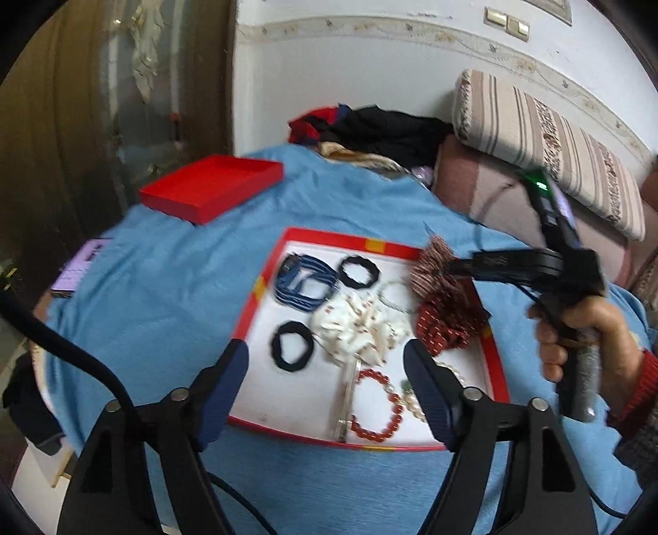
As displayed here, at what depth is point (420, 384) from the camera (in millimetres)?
90

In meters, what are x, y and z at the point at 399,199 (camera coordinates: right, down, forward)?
(0.159, -0.175, 0.520)

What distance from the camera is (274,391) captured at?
20.4 cm

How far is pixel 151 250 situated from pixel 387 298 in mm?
350

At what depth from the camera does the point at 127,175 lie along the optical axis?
59.6 centimetres

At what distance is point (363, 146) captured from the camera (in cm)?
64.3

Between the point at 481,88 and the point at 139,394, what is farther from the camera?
the point at 481,88

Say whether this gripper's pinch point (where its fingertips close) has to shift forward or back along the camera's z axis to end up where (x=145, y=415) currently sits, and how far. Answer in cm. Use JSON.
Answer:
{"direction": "back", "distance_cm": 7.1}

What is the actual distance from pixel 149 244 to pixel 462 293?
45.4 centimetres

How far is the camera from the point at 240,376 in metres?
0.096

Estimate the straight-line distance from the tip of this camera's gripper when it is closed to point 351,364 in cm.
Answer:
9.8

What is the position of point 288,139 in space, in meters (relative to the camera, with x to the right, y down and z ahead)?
(-0.154, -0.556, 0.891)

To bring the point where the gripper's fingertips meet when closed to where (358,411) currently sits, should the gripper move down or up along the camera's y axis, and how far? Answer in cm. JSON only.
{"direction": "down", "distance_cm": 7.9}

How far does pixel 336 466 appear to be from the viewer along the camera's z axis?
16.2 cm

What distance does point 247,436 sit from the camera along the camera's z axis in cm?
17.3

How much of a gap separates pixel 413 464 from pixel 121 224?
0.560m

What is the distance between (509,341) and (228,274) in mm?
386

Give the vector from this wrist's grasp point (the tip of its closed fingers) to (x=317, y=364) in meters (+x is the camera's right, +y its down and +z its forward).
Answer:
(-0.009, 0.044, 0.098)

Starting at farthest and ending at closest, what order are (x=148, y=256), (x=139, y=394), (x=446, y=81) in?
(x=446, y=81)
(x=148, y=256)
(x=139, y=394)

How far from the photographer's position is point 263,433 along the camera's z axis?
174mm

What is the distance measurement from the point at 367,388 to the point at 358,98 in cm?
91.5

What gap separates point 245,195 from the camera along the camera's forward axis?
1.445 feet

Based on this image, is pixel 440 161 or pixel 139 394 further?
pixel 440 161

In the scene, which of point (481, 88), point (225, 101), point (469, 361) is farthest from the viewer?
point (225, 101)

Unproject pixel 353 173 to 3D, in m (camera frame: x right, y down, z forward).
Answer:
(0.062, -0.249, 0.559)

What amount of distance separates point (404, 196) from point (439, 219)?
0.097 m

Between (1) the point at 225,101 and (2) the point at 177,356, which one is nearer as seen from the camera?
(2) the point at 177,356
